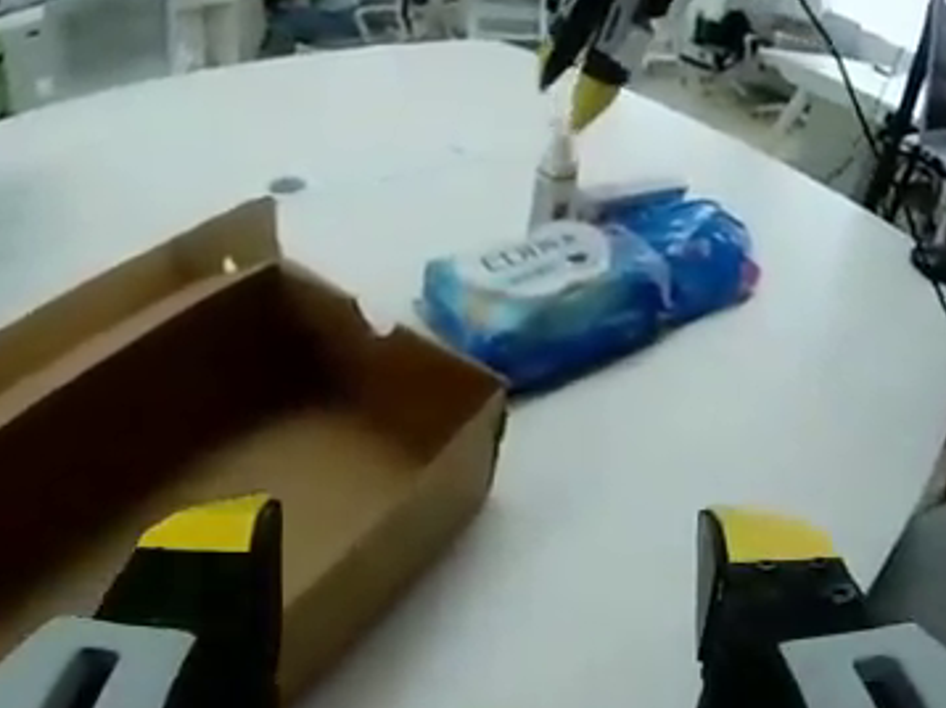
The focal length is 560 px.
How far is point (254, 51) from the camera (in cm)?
277.3
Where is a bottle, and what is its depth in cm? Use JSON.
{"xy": [553, 180], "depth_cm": 43.9}
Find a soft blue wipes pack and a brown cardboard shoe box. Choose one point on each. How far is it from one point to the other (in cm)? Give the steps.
Soft blue wipes pack: pixel (548, 305), depth ~ 33.8 cm
Brown cardboard shoe box: pixel (207, 371), depth ~ 27.9 cm
Offset in the image plane ~ 19.3 cm
Depth offset = 33.8 - 27.9 = 5.9 cm
Distance = sqrt(offset in the image plane**2 + depth offset**2) = sqrt(19.3**2 + 5.9**2) = 20.2 cm
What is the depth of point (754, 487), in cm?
29.7
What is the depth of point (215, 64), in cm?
248.2
